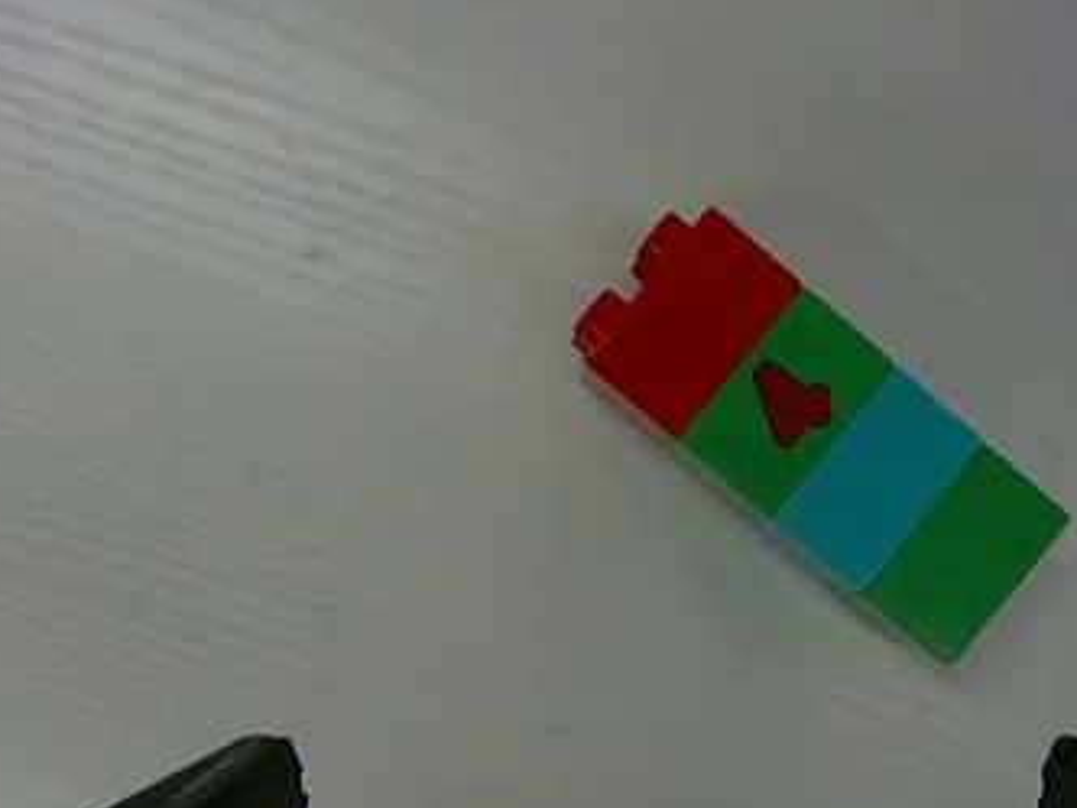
At full length, the green brick located at (815, 345) measures close to 3.1 centimeters.
For the green brick located at (815, 345), the width is 1.8 centimeters.
From the lens, the green brick located at (815, 345) is about 20.0 centimeters away.
